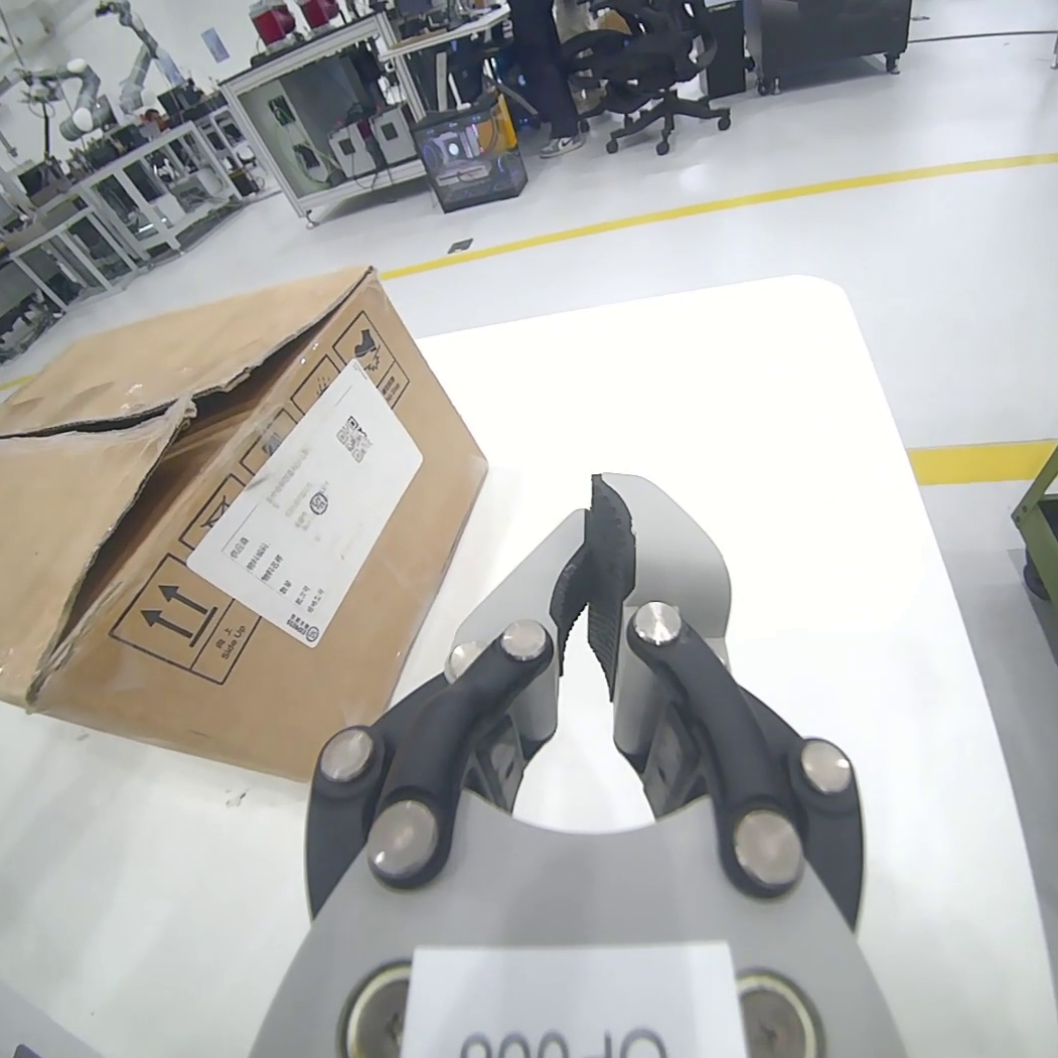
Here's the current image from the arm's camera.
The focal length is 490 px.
Prompt: Tell me the actual length of the white label at pixel (290, 544). Answer in millimetres. Tell me briefly.
Response: Roughly 122 millimeters at its longest.

Prompt: I'd like the distance from the camera to the white label at pixel (290, 544). Answer in millimetres. Tell me briefly.
Response: Around 218 millimeters.

